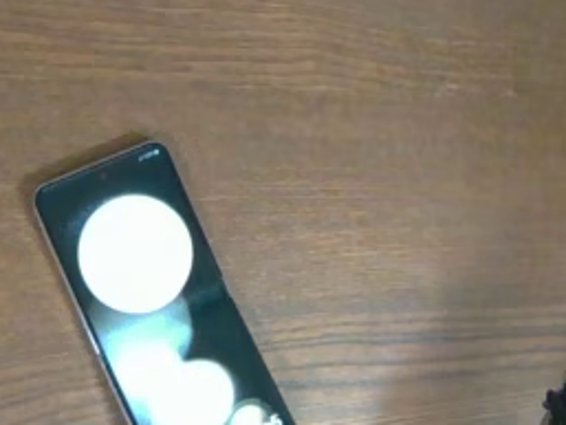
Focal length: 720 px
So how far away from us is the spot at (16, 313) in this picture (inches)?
12.8 inches.
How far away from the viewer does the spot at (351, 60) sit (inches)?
16.6 inches.
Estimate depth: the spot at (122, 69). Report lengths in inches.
14.1 inches.
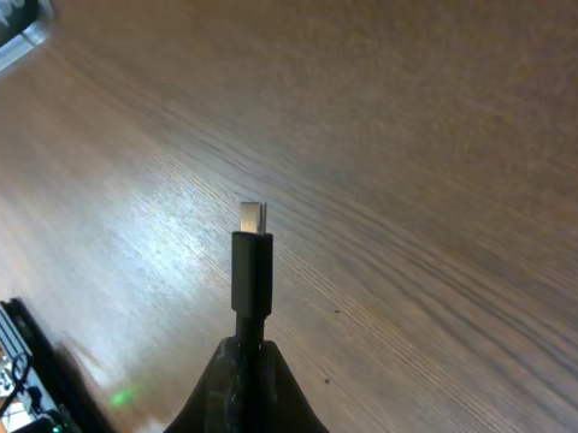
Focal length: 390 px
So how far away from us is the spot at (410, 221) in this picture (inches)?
8.2 inches.
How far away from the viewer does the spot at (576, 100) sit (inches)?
6.6 inches.
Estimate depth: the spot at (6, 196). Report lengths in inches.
18.8 inches.
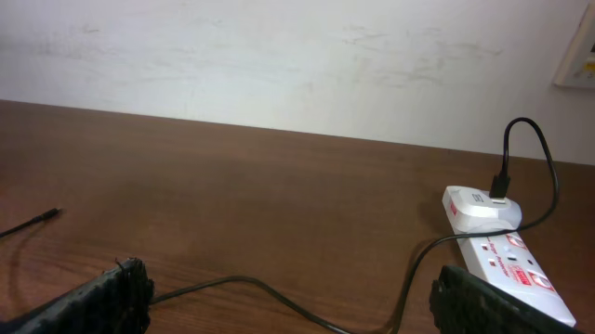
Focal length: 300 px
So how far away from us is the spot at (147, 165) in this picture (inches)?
19.2 inches.
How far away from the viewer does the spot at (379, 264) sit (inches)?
12.8 inches.
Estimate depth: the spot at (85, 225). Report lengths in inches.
14.0 inches.
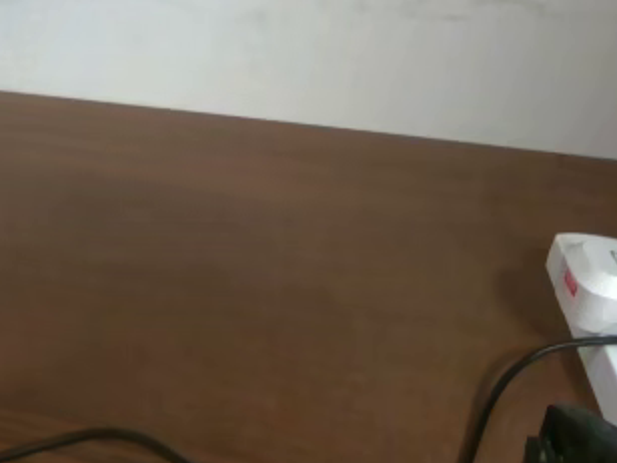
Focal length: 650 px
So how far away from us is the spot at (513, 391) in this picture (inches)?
14.1 inches.
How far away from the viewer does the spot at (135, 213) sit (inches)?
18.2 inches.
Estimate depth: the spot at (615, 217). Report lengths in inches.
21.0 inches.
